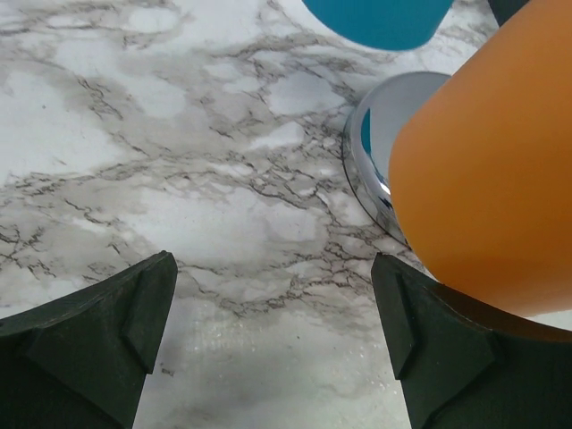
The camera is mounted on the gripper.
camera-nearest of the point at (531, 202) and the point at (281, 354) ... The point at (531, 202)
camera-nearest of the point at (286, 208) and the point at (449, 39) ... The point at (286, 208)
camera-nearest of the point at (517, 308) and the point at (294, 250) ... The point at (517, 308)
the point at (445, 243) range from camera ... 10.5 centimeters
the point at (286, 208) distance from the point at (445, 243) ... 12.5 centimeters
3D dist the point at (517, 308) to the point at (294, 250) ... 12.5 centimeters
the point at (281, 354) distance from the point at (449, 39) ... 30.9 centimeters
